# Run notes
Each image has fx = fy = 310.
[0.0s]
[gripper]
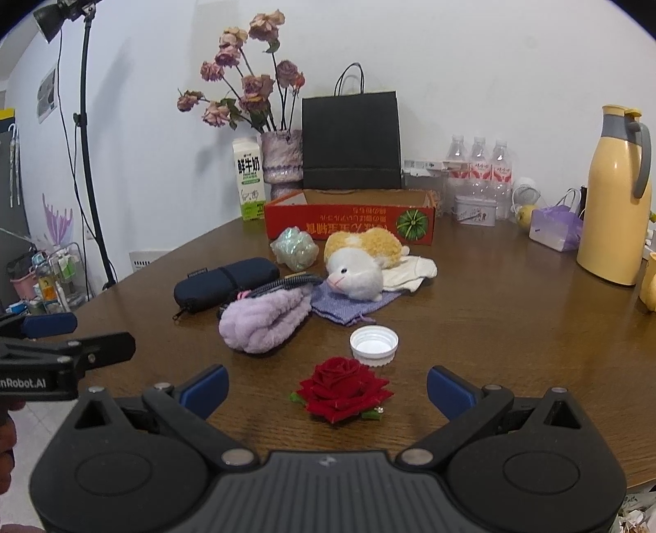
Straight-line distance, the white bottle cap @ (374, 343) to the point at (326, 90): 79.6 cm.
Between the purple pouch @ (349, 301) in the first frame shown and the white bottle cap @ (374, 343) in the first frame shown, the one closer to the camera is the white bottle cap.
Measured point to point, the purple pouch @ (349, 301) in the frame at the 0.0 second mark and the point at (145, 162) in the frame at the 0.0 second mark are 116.2 cm apart.
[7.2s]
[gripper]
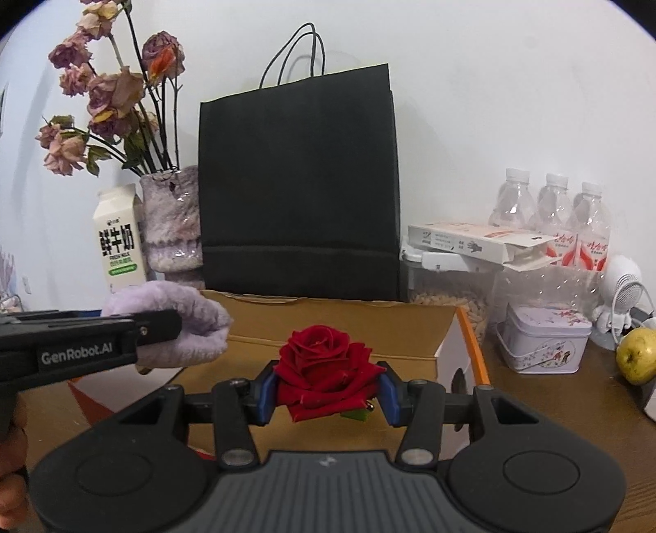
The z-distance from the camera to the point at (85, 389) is 17.9 cm.
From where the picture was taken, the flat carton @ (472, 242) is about 27.0 cm away.
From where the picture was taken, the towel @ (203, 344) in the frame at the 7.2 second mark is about 20.1 cm away.
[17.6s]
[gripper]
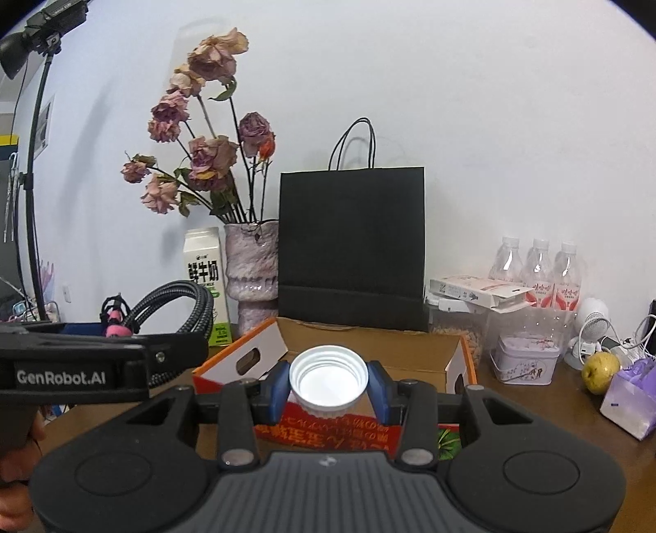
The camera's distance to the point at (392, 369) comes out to 48.8 cm.
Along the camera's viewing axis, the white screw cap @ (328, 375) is 13.2 cm out.
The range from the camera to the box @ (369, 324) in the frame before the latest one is 33.6 cm.
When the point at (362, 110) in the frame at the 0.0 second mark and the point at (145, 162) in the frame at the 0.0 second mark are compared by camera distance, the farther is the point at (145, 162) in the frame at the 0.0 second mark.
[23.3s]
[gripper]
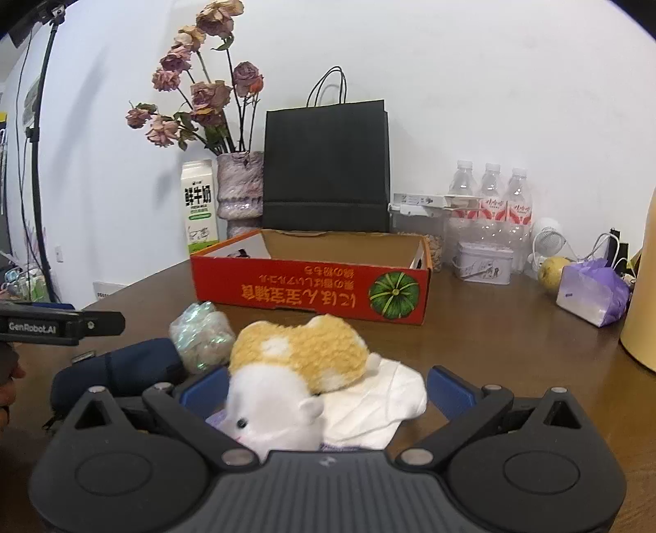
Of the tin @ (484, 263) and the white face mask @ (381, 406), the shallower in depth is the white face mask.
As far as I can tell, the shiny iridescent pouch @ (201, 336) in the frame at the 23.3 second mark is 24.5 cm from the camera.
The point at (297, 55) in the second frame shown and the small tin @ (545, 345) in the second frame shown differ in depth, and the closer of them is the small tin @ (545, 345) in the second frame shown.
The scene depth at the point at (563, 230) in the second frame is 31.0 cm.
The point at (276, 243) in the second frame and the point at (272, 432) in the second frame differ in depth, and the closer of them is the point at (272, 432) in the second frame.
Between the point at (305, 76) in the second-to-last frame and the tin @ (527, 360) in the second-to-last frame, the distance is 68.8 cm.
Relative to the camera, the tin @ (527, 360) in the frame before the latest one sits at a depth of 39.7 cm.
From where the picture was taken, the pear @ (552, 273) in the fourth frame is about 41.9 cm away.
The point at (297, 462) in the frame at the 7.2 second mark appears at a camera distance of 5.4 cm.
